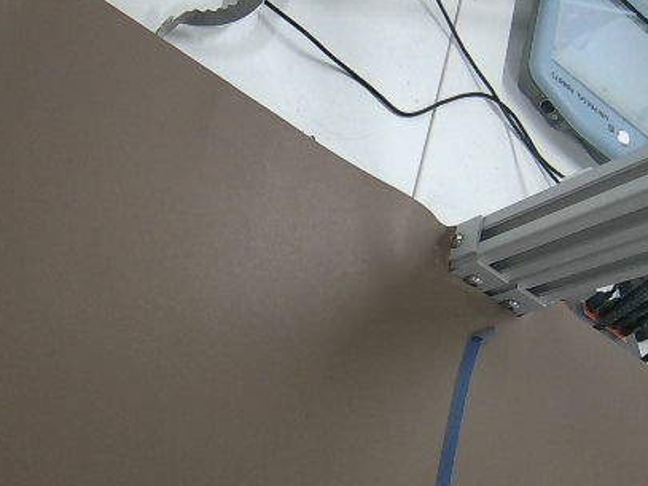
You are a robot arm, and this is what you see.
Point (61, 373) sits 302 mm from the camera.
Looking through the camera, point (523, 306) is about 461 mm away.
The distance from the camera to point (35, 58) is 340 mm.
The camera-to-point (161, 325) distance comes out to 335 mm.
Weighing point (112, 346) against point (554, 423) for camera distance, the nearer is point (112, 346).
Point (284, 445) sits 352 mm from the camera.
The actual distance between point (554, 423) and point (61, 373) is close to 310 mm.
